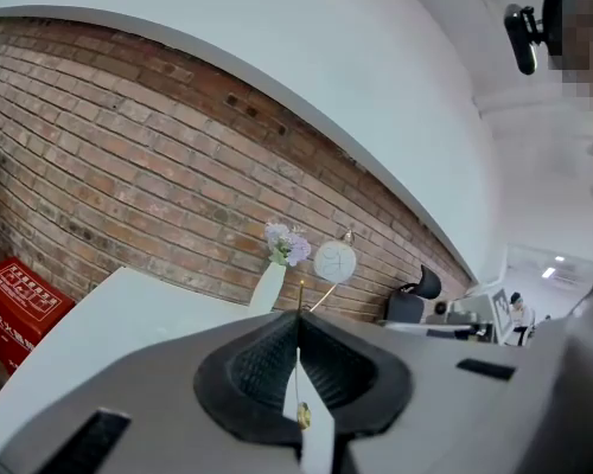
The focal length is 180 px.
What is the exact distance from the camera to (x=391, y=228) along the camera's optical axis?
88.7 cm

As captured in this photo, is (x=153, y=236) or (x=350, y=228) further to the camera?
(x=350, y=228)

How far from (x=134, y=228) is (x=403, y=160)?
100.3 cm

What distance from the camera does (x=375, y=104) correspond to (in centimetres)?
52.2

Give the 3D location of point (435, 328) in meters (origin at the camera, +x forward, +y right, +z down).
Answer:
(0.135, 0.130, 0.089)

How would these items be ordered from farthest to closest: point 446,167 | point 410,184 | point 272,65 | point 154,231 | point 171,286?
1. point 446,167
2. point 410,184
3. point 171,286
4. point 154,231
5. point 272,65

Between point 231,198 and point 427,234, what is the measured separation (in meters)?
1.228

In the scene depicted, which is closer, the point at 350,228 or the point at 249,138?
the point at 249,138

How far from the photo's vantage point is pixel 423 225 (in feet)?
3.370

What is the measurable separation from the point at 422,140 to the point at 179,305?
45.84 inches

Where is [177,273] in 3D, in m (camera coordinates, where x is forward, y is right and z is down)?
(0.520, -0.386, 0.123)

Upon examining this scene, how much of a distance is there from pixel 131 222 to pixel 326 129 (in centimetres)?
69.6

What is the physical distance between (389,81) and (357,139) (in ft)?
1.189

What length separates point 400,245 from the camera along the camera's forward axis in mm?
951

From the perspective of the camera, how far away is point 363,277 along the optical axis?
869 mm

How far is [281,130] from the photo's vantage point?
1.826ft

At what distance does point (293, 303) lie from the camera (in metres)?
0.727

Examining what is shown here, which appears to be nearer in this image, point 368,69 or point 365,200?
point 368,69

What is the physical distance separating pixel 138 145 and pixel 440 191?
1340mm

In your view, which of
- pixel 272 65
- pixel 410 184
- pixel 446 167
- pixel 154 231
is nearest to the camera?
pixel 272 65

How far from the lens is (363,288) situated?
0.887 meters

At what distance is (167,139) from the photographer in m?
0.425

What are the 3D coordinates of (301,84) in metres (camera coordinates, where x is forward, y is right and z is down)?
(0.408, 0.015, -0.433)
